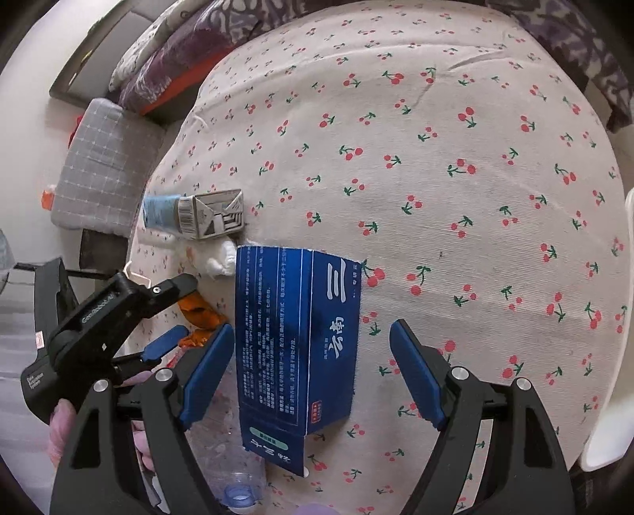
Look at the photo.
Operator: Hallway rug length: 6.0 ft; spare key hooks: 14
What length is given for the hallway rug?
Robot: 6.0 ft
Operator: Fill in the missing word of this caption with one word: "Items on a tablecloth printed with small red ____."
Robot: cherries
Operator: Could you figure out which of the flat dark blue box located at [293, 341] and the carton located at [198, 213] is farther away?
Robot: The carton sits farther back.
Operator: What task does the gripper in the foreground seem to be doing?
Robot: reaching for a blue box
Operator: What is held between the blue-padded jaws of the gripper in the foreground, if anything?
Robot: nothing yet
